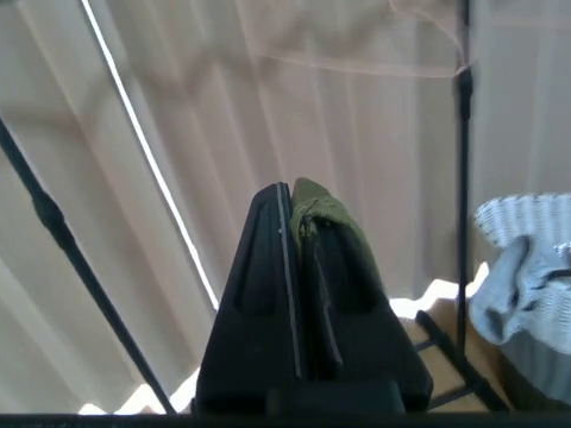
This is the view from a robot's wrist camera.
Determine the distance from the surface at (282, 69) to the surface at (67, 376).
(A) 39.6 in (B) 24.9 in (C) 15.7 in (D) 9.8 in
(A) 39.6 in
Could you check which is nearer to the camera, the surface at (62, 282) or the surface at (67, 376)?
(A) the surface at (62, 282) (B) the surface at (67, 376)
(A) the surface at (62, 282)
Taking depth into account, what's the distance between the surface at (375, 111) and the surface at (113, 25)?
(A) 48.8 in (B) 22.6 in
(B) 22.6 in
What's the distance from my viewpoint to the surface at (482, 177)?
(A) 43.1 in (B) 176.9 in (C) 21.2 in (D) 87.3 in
(A) 43.1 in
